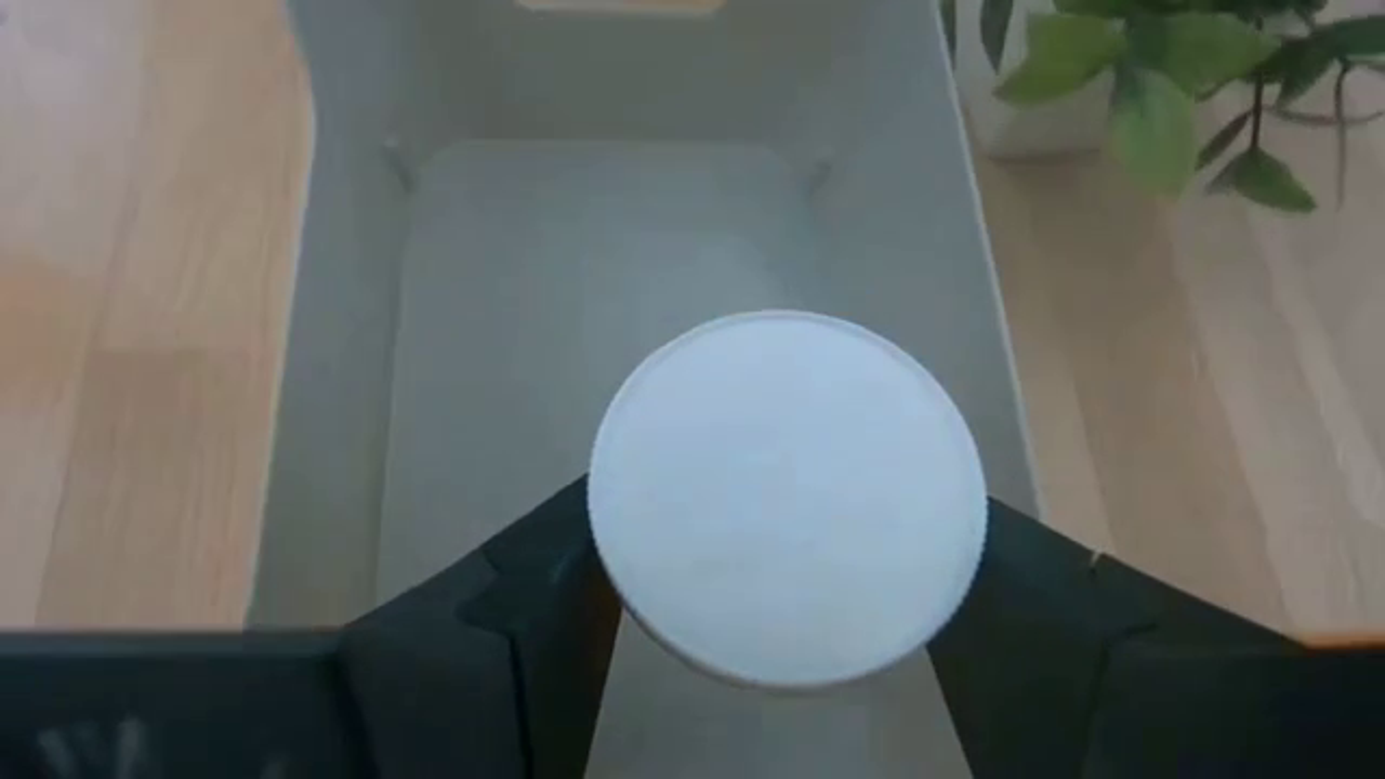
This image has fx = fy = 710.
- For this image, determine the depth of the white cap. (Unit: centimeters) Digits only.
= 7.9
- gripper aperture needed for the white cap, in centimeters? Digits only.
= 4.5
